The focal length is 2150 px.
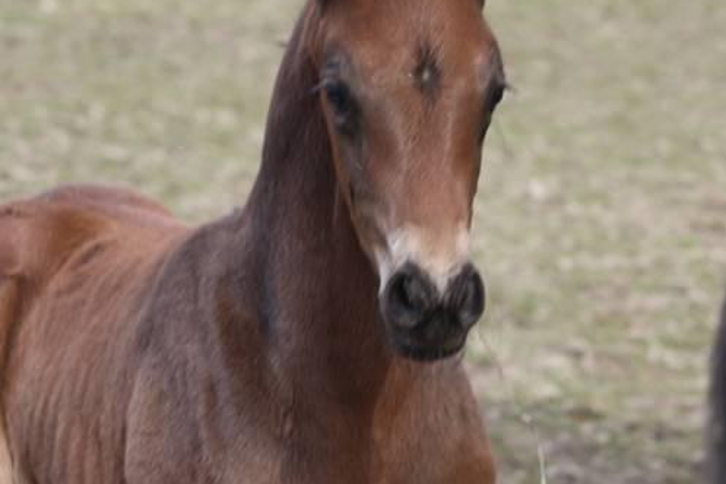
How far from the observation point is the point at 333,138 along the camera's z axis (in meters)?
3.50

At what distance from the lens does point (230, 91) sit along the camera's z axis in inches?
479

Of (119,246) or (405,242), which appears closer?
(405,242)

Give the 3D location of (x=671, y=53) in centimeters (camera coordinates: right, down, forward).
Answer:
(200, -122, 1395)

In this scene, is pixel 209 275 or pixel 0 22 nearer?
pixel 209 275

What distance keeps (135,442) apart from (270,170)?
21.8 inches

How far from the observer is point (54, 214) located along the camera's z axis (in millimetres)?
4775

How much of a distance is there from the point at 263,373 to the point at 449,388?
33 cm

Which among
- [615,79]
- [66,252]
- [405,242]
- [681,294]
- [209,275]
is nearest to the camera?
[405,242]

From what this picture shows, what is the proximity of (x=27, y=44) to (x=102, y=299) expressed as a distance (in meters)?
9.09

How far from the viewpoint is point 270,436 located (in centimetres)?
372

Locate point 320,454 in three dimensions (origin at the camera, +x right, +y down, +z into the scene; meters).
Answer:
(-0.07, 0.36, 3.69)

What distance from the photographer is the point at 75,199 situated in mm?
4877

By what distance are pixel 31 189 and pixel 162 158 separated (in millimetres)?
1065

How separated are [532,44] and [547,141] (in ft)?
9.44

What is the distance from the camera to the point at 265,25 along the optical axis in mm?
14232

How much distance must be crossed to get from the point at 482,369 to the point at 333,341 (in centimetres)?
395

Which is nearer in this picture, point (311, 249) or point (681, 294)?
point (311, 249)

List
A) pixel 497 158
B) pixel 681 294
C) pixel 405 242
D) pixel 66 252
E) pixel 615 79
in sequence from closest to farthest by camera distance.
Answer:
pixel 405 242 → pixel 66 252 → pixel 681 294 → pixel 497 158 → pixel 615 79

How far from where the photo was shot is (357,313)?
3.71 meters

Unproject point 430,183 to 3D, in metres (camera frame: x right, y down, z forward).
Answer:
(0.10, -0.09, 3.25)

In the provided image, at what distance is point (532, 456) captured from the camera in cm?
675

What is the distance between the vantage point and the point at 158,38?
13783 millimetres
